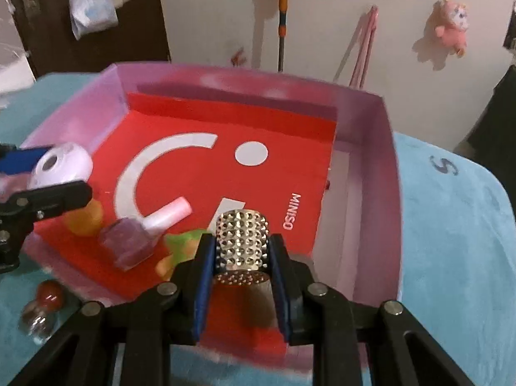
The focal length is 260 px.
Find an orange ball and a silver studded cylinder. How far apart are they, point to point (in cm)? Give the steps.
Orange ball: at (86, 221), depth: about 18.1 cm
Silver studded cylinder: at (243, 232), depth: about 11.1 cm
Difference in the image plane: about 12.9 cm
Depth difference = 18.1 - 11.1 = 7.0 cm
Total distance = sqrt(difference in the image plane^2 + depth difference^2) = sqrt(12.9^2 + 7.0^2) = 14.7 cm
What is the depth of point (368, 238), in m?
0.166
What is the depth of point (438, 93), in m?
0.914
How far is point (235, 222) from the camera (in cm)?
11.5
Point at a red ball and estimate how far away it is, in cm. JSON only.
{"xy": [51, 294], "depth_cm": 14.4}
